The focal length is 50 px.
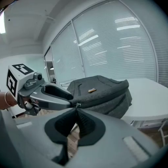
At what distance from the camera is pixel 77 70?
37.12 inches

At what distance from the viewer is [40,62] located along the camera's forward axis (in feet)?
5.360

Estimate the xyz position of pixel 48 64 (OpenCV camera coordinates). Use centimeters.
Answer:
(-172.0, -98.6, 198.7)

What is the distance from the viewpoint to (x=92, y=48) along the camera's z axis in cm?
68.1

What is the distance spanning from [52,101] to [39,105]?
3.4cm

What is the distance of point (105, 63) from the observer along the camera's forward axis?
2.160ft

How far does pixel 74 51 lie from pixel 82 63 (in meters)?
0.321

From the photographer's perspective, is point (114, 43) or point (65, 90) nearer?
point (65, 90)

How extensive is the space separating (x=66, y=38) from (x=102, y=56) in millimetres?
997

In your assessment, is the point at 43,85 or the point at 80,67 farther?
the point at 80,67

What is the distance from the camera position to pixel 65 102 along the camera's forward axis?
104 millimetres

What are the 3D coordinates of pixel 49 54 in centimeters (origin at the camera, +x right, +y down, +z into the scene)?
(-152.5, -135.6, 168.9)

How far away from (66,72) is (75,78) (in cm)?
31.7

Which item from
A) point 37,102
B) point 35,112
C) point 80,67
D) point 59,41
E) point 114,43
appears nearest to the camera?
point 37,102

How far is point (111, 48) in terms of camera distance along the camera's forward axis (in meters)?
0.549

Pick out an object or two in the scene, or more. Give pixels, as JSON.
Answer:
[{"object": "bag", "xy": [102, 88]}]

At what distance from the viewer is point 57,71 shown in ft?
4.414

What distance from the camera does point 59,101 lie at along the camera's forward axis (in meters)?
0.100
